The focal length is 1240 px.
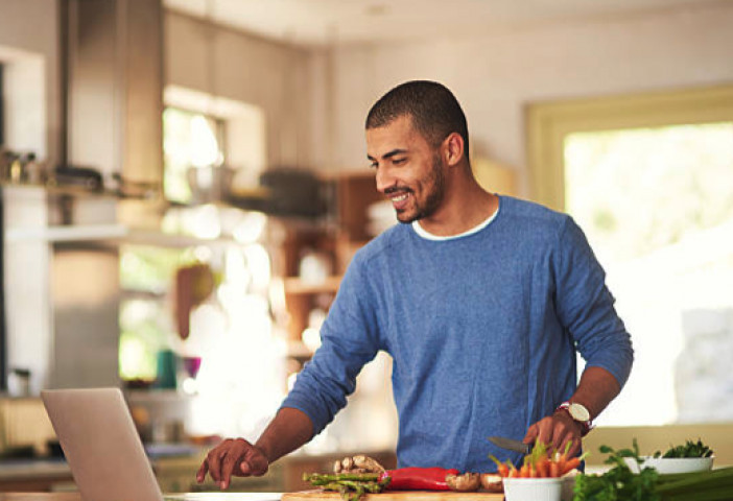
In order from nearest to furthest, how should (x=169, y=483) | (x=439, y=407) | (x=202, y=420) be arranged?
(x=439, y=407) → (x=169, y=483) → (x=202, y=420)

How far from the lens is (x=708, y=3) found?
21.8 feet

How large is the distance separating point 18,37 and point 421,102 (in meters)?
3.39

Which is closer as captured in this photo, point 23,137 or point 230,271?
point 23,137

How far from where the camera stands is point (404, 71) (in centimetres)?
734

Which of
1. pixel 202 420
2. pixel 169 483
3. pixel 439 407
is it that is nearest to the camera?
pixel 439 407

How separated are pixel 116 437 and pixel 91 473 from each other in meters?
0.10

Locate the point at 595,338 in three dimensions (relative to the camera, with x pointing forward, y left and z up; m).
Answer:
(2.54, -0.47, -0.18)

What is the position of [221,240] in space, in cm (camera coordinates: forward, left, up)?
(557, 65, 4)

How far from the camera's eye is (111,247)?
18.6 feet

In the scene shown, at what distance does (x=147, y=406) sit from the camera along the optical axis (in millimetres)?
6012

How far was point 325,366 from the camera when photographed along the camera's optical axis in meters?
2.70

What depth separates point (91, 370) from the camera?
555 centimetres

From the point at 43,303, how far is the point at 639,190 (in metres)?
3.28

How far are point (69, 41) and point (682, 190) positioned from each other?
131 inches

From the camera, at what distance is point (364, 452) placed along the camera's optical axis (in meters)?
6.25

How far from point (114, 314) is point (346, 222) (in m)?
1.73

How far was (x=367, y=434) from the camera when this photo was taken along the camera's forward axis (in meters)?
6.86

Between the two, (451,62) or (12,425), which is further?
(451,62)

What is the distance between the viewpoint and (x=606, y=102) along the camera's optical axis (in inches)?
274

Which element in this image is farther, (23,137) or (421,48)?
(421,48)

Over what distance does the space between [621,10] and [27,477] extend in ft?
13.3

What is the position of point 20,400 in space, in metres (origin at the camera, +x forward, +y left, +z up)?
(5.25, 1.47, -0.64)
